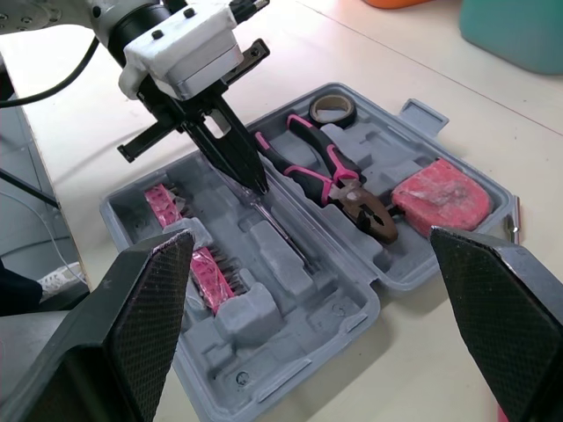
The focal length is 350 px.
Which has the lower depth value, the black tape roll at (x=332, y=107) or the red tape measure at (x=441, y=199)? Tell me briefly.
Looks like the red tape measure.
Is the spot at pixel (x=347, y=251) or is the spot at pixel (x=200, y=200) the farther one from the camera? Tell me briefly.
The farther one is the spot at pixel (x=200, y=200).
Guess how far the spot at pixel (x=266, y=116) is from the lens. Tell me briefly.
It's 0.316m away.
